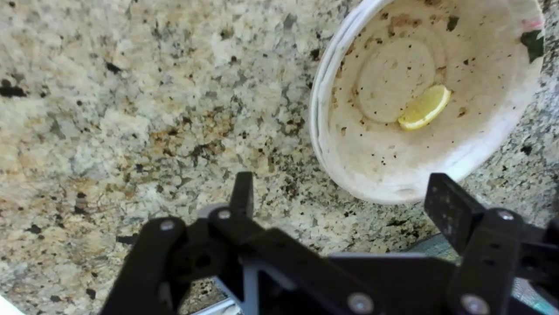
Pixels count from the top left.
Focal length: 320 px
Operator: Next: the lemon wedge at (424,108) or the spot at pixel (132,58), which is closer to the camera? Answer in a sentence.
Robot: In the depth comparison of the lemon wedge at (424,108) and the spot at pixel (132,58), the closer one is the spot at pixel (132,58).
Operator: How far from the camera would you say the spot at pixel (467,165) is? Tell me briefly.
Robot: The depth of the spot at pixel (467,165) is 31.8 centimeters.
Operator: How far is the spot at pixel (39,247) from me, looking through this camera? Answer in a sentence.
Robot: The camera is separated from the spot at pixel (39,247) by 32.4 centimeters.
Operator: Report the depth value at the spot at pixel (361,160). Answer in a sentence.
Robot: Relative to the camera, the spot at pixel (361,160) sits at a depth of 32.4 centimeters.
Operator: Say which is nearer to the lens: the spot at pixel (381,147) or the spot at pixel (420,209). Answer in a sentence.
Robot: Between the spot at pixel (381,147) and the spot at pixel (420,209), the one closer to the camera is the spot at pixel (381,147).
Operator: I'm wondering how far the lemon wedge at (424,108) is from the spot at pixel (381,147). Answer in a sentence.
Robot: From the spot at pixel (381,147) to the lemon wedge at (424,108) it is 5.7 centimeters.
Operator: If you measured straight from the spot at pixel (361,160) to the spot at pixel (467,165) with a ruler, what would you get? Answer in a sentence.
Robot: The straight-line distance between the spot at pixel (361,160) and the spot at pixel (467,165) is 10.4 centimeters.
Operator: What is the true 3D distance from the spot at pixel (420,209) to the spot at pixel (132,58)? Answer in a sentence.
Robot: The spot at pixel (420,209) and the spot at pixel (132,58) sit about 38.0 centimeters from each other.
